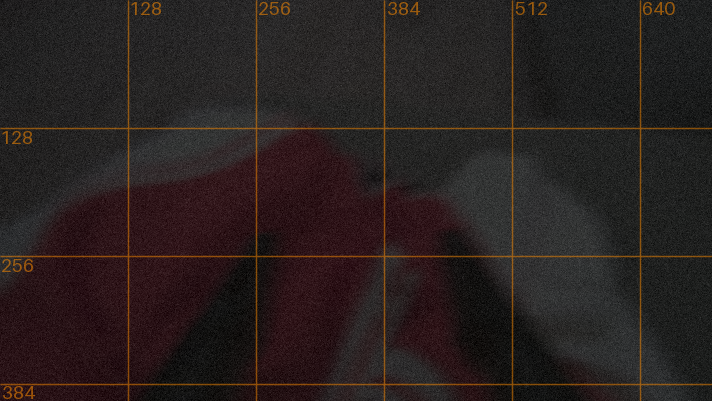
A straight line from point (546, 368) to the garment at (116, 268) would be 11.4 cm long.
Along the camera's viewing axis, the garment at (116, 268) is 11.7 cm out.
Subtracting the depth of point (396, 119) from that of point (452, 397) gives -15.1 cm.
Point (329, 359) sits 13.0 cm from the camera.
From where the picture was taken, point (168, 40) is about 116.5 cm away.
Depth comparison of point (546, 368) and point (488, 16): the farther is point (488, 16).
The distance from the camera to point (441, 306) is 13.4 cm.
